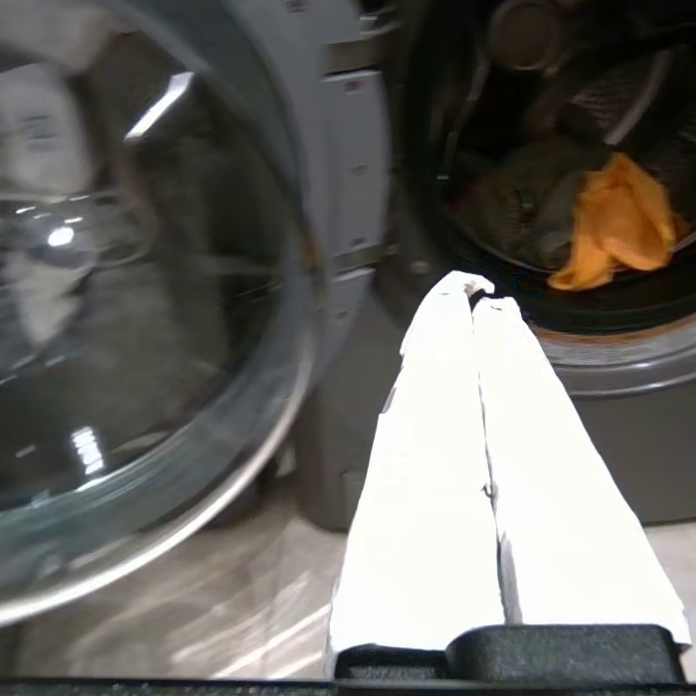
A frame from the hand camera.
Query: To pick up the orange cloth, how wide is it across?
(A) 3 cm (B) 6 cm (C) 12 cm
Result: (C) 12 cm
